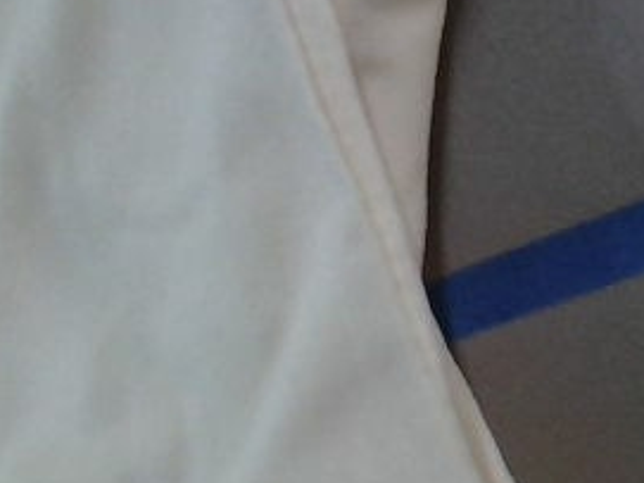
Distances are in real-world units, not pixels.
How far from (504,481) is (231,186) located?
6.1 centimetres

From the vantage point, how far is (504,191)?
0.163 m

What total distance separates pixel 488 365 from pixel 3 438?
8.3 centimetres

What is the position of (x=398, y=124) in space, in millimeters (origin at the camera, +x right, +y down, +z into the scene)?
(12, -18, 167)

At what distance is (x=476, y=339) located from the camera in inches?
6.48

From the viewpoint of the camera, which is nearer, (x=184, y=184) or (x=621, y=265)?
(x=621, y=265)

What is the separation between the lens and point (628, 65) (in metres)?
0.156

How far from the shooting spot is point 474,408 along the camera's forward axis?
0.163 m

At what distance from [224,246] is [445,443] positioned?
0.151 ft

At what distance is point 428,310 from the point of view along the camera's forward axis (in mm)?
162

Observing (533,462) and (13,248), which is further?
(13,248)

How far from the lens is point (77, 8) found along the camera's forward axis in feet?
0.610

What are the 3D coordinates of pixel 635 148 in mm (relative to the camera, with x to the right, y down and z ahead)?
(45, -14, 155)

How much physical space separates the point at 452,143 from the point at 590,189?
0.022 metres

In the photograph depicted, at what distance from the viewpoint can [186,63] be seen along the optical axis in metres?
0.178

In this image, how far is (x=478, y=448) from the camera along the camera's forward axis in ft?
0.525

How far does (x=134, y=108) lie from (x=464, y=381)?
0.225 feet

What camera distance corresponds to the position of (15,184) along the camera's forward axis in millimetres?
190

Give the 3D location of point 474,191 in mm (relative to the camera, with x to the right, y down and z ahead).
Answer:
(23, -8, 165)
